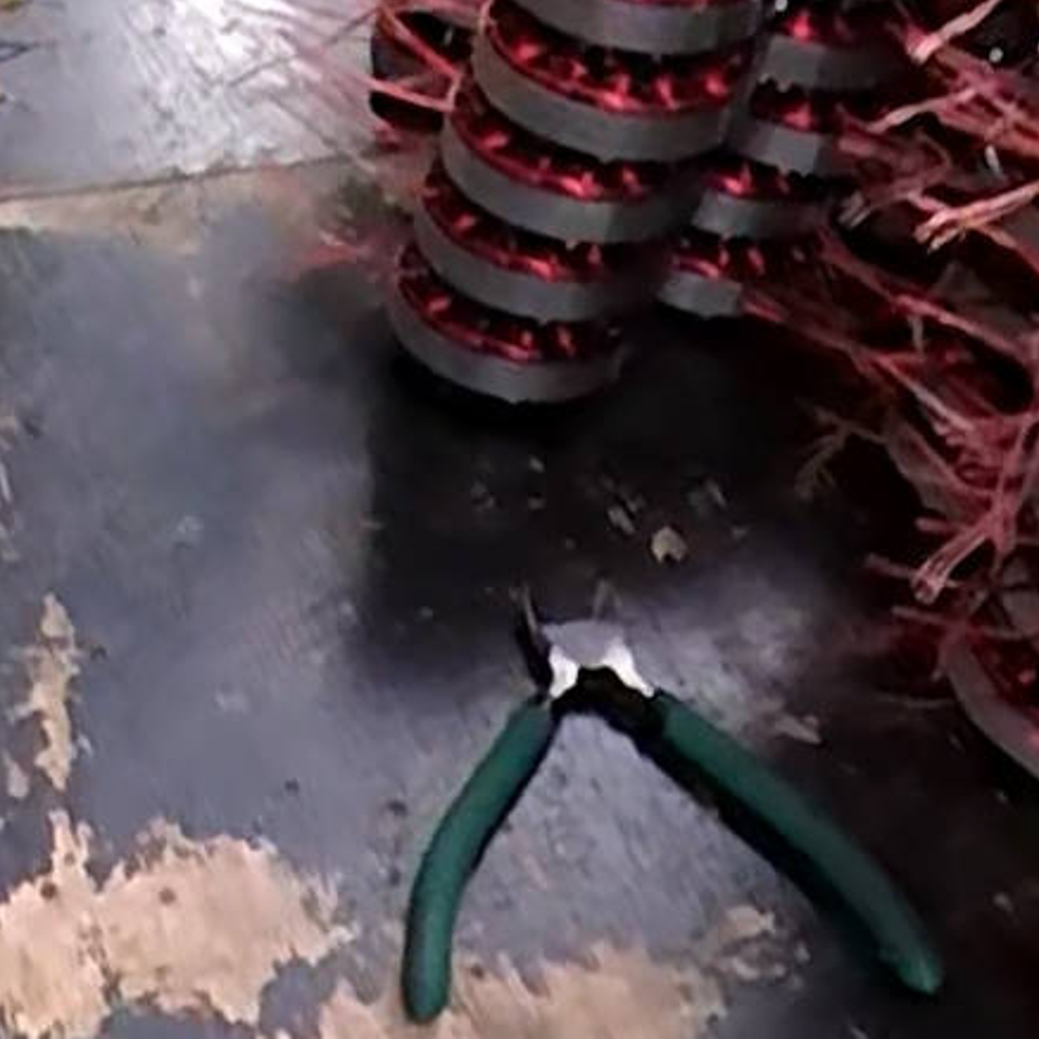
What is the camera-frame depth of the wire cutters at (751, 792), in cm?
46.4
